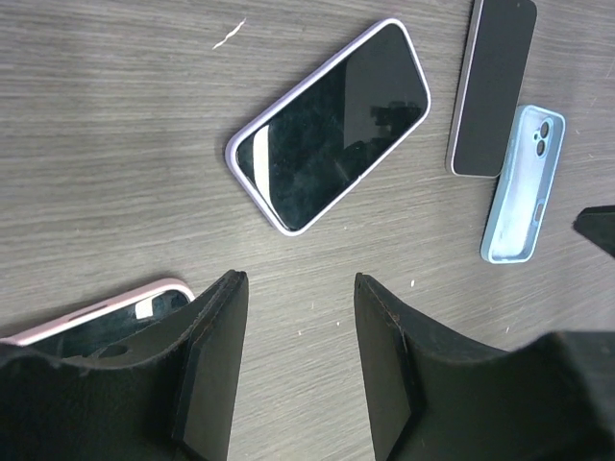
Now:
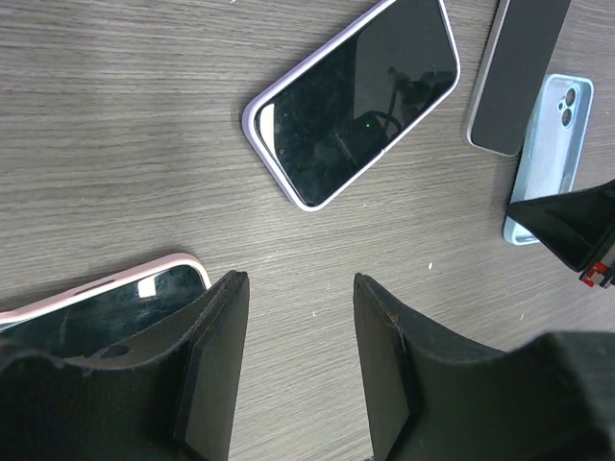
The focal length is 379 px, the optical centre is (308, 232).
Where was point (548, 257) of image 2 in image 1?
[530, 271]
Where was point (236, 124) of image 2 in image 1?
[220, 157]
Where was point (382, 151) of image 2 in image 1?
[360, 176]
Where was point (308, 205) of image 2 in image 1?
[290, 229]
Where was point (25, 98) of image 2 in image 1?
[24, 142]
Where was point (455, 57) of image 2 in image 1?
[424, 88]
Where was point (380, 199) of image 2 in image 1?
[360, 221]
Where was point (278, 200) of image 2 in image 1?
[261, 226]
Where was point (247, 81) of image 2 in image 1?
[229, 118]
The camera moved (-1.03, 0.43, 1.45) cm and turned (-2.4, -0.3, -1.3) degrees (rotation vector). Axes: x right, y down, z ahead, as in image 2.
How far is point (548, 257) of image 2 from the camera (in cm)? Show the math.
In image 1: (530, 271)
Lens distortion: small
Corrected for the turn = (530, 271) rotated by (2.4, 0.3, 1.3) degrees = (531, 260)
Shift in x = 531 - 548 = -17 px
Pixels from centre = 531 - 308 = 223 px
Depth = (focal length × move right - pixels from centre × move ahead) / shift = (379 × (-1.03) - 223 × 1.45) / (-17) = (-390.37 - 323.35) / (-17) = -713.72 / (-17) = 42.0 cm
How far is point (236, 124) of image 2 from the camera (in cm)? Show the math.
In image 1: (220, 157)
Lens distortion: small
Corrected for the turn = (220, 157) rotated by (2.4, 0.3, 1.3) degrees = (223, 138)
Shift in y = 138 - 124 = 14 px
Pixels from centre = 138 - 232 = -94 px
Depth = (focal length × move down - pixels from centre × move ahead) / shift = (379 × 0.43 - (-94) × 1.45) / 14 = (162.97 - (-136.3)) / 14 = 299.27 / 14 = 21.4 cm
